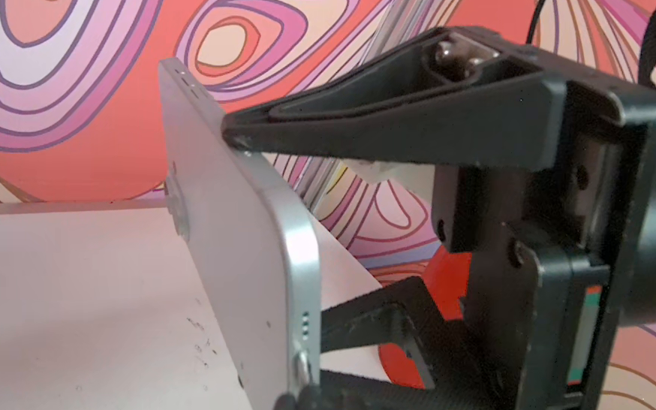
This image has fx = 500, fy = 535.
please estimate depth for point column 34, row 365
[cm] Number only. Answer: 34.4
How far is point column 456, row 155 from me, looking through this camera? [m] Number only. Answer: 0.117
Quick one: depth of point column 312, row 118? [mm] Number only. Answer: 124
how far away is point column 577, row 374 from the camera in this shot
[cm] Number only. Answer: 14.5
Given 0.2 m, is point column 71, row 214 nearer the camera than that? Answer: no
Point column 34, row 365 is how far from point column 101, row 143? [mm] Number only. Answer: 236
